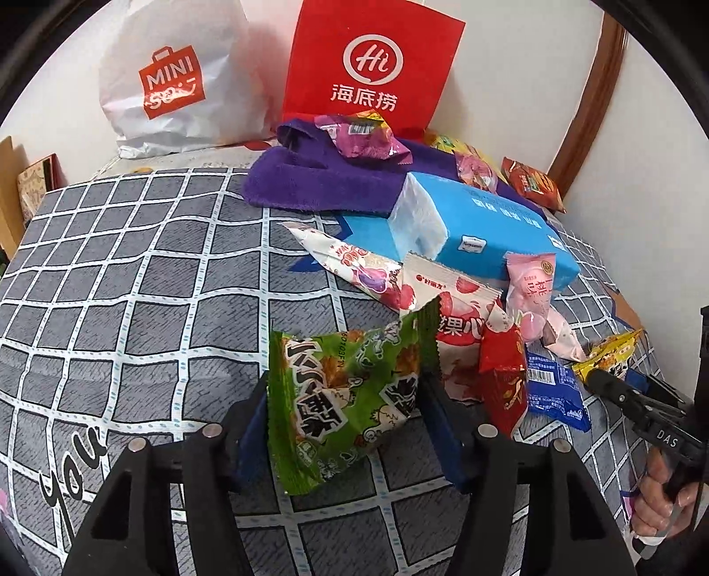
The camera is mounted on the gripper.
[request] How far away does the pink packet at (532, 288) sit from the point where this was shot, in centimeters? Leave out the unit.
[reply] 14.9
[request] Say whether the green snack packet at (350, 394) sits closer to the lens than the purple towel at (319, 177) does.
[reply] Yes.
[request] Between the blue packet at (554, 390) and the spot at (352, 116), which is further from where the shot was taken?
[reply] spot at (352, 116)
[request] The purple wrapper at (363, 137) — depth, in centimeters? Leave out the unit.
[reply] 26.4
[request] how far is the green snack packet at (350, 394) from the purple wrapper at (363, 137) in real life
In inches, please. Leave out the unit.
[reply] 11.0
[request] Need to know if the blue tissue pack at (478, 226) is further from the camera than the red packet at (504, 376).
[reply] Yes.
